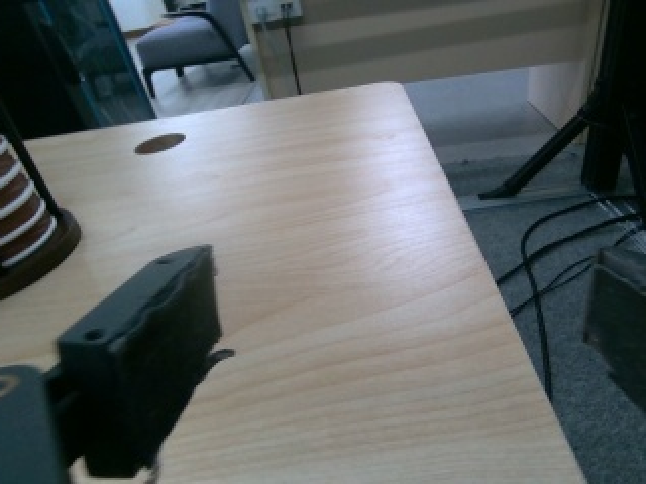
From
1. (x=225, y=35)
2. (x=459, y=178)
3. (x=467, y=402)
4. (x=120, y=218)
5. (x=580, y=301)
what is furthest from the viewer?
(x=225, y=35)

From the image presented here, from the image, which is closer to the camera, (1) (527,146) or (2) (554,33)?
(2) (554,33)

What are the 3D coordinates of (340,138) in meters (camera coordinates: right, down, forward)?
(0.016, -0.089, 0.377)

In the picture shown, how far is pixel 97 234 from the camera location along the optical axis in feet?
1.02

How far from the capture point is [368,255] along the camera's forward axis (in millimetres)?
235

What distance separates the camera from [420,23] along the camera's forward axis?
4.849 feet

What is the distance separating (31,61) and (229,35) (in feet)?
7.20

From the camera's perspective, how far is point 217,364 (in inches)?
7.59

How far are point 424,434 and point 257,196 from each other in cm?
21.1

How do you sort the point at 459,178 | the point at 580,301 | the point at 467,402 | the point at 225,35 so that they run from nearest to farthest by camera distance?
the point at 467,402 → the point at 580,301 → the point at 459,178 → the point at 225,35

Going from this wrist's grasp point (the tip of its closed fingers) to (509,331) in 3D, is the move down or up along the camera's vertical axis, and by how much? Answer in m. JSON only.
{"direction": "down", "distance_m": 0.031}

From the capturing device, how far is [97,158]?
44.7 cm

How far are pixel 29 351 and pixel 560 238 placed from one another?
129.6 cm

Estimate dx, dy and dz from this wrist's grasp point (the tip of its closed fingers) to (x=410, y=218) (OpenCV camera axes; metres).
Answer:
(0.032, -0.020, 0.144)

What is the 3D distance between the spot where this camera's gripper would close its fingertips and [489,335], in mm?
87

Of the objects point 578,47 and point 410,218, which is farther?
point 578,47

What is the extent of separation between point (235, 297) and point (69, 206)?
21.0 cm

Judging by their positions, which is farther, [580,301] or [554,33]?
[554,33]

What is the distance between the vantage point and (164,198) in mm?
342

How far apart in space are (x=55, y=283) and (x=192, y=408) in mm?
148

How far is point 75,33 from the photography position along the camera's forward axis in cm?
203.9

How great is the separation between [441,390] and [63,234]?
0.26 meters

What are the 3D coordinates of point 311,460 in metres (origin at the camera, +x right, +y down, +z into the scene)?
(-0.003, 0.074, 0.148)

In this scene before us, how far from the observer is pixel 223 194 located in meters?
0.33

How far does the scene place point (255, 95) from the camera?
3070mm

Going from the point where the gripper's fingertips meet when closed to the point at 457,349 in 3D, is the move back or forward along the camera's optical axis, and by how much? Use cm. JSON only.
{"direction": "forward", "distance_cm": 6.2}

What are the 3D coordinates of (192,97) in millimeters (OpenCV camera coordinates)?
(-950, -1065, 3332)
